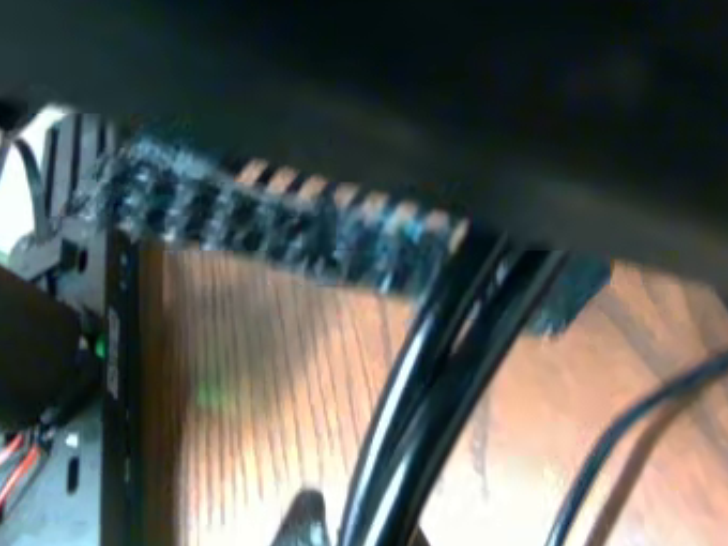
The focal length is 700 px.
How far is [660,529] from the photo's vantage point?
0.192 m

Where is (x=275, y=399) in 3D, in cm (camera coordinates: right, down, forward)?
(-3.5, 5.0, 27.2)

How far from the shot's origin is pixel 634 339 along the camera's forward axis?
0.220 m

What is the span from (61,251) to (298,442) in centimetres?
16.2

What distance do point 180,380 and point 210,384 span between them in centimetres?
1.8

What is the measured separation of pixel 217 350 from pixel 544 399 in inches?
5.65

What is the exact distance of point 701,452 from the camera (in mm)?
196

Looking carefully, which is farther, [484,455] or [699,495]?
[484,455]

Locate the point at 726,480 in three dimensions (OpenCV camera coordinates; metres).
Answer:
(0.098, 0.056, 0.190)

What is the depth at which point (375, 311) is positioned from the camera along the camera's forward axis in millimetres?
270

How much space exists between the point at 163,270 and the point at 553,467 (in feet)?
0.697

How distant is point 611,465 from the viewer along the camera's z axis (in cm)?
20.5

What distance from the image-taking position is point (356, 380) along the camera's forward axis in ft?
0.853

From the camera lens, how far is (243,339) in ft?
0.969

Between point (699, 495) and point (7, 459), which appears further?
point (7, 459)

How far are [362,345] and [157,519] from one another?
107mm

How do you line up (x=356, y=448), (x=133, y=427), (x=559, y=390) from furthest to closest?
(x=133, y=427), (x=356, y=448), (x=559, y=390)

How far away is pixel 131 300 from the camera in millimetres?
333

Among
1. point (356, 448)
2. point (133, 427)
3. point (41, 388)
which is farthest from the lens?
point (133, 427)

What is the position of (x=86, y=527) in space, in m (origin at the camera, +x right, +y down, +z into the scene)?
(-0.102, 0.094, 0.248)

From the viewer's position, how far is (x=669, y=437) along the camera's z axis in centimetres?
20.2

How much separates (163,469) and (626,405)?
0.180m

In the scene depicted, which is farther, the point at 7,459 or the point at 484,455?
the point at 7,459
